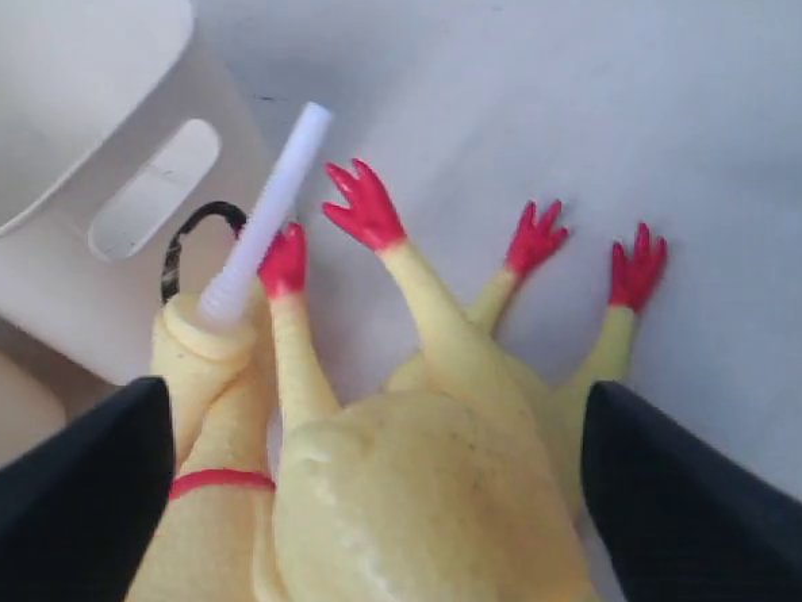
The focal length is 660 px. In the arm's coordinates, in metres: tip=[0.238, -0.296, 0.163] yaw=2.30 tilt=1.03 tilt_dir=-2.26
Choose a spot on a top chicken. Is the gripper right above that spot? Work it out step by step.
Top chicken: at (429, 440)
Where the gripper would land: (427, 504)
Error right in the picture ≈ 0.001 m
Error up in the picture ≈ 0.016 m
Picture right, in the arm's axes = (cos(yaw), sin(yaw)) = (cos(2.30), sin(2.30)) = (-0.666, 0.746)
Picture up, in the arm's axes = (-sin(yaw), cos(yaw)) = (-0.746, -0.666)
Move = error right × picture right + error up × picture up = 0.001 × (-0.666, 0.746) + 0.016 × (-0.746, -0.666) = (-0.013, -0.010) m
Target = tip + move = (0.238, -0.296) + (-0.013, -0.010) = (0.225, -0.306) m
Length of the move = √((-0.013)² + (-0.010)²) = 0.016 m
Lined up (within 0.02 m)? 0.016 < 0.02, so yes
